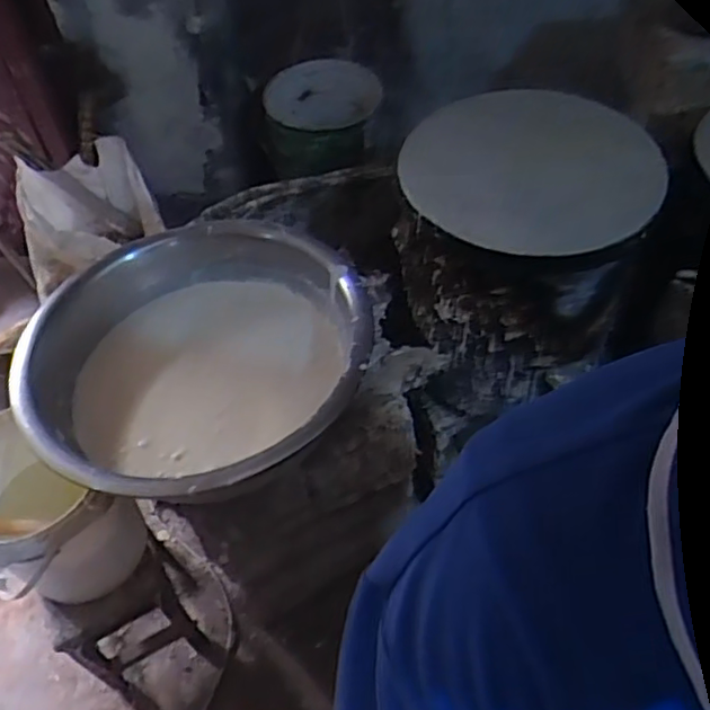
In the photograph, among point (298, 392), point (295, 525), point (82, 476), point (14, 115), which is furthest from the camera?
point (14, 115)

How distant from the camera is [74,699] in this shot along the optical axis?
1487 millimetres

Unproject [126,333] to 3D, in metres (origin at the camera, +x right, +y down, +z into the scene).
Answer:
(-0.382, -0.037, 1.191)

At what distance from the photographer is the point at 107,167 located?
1556 mm

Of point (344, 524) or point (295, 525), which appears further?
point (344, 524)

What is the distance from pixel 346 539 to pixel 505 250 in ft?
2.451

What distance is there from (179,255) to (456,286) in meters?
0.475

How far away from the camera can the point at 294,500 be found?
117.6 cm

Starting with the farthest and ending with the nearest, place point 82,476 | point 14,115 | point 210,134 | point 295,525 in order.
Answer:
1. point 210,134
2. point 14,115
3. point 295,525
4. point 82,476

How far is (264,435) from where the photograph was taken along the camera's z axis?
1.074 metres

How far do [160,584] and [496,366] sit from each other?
74.7 cm

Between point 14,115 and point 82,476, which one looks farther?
point 14,115

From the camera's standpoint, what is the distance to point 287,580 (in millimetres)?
1483

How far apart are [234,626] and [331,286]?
0.836m

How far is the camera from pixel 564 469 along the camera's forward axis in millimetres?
213

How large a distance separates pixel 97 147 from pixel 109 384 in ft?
2.150

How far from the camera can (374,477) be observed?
1.231 metres

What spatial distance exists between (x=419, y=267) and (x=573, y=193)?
0.255m

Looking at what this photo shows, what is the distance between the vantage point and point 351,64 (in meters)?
2.067

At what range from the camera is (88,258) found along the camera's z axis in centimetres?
146.5

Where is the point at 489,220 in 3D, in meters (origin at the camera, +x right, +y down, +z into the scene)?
(0.190, -0.190, 1.002)

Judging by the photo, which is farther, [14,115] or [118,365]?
[14,115]

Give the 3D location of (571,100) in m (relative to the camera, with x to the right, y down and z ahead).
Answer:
(0.365, -0.428, 1.199)
